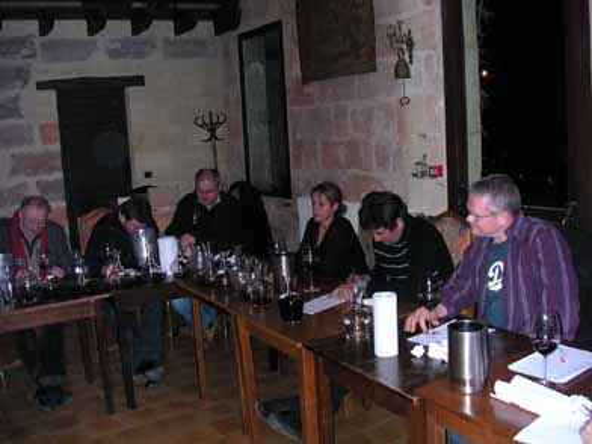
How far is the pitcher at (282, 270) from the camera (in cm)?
344.8
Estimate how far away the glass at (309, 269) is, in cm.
339.8
